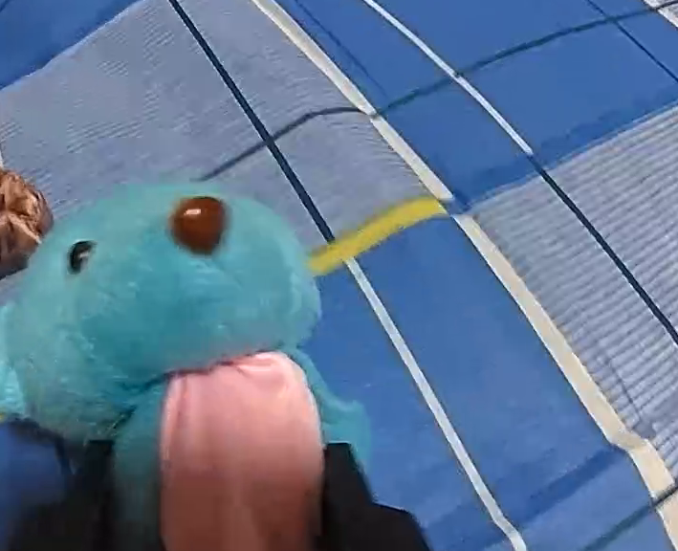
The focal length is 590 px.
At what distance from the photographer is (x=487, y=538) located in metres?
0.129

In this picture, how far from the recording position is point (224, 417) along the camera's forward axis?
0.330ft

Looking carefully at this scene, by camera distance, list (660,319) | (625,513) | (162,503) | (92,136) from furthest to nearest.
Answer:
(92,136) > (660,319) > (625,513) > (162,503)

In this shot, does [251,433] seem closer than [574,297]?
Yes

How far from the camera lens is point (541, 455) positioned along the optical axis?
0.139 metres

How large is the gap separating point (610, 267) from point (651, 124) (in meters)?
0.072

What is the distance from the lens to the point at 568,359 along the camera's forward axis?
153mm

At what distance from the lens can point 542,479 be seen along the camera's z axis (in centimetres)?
13.6

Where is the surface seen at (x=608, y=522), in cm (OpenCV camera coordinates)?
(7.2, 6.0, 13.0)

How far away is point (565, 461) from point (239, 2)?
0.215m

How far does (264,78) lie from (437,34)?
0.073 meters

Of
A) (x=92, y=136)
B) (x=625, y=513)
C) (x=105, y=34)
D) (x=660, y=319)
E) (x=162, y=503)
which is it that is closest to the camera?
(x=162, y=503)

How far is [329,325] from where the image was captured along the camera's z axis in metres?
0.160

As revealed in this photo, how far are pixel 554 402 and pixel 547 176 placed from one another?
0.076 m

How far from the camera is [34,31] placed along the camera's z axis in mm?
234

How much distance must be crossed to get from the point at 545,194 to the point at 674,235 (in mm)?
48

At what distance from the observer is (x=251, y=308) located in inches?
4.09

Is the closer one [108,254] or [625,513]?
[108,254]

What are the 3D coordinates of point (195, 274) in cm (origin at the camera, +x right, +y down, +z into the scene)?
(-2.4, 0.0, 9.7)

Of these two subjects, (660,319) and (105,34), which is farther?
(105,34)

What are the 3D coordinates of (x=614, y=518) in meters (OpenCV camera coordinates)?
(0.073, 0.059, 0.130)

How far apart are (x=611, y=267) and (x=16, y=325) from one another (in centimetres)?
16.2

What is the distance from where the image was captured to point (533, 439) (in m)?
0.142
